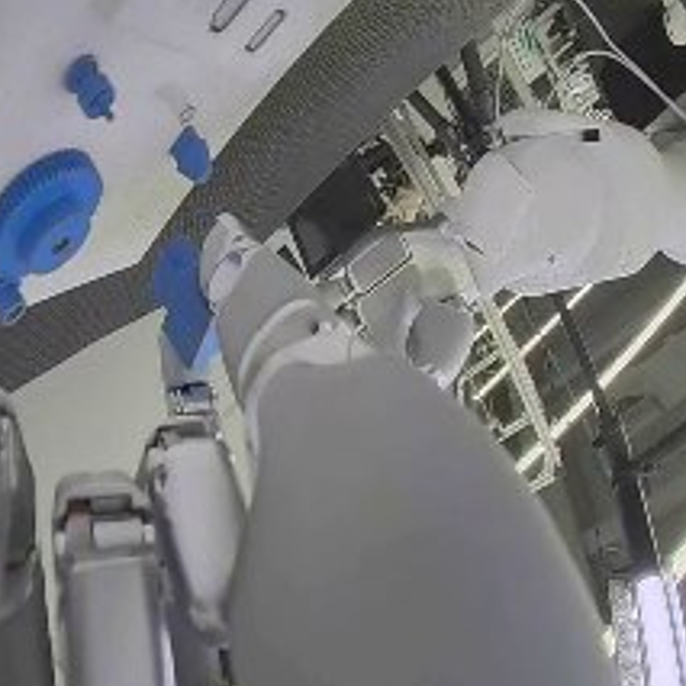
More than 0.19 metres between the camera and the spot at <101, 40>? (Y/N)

N

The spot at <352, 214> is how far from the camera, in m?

About 1.90 metres from the camera.

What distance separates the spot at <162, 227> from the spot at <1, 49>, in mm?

approx 245 millimetres

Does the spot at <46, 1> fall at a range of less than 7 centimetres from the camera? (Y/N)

N

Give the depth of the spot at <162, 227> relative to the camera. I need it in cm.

Looks like 34 centimetres.

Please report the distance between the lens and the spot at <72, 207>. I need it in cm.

Approximately 18 centimetres.

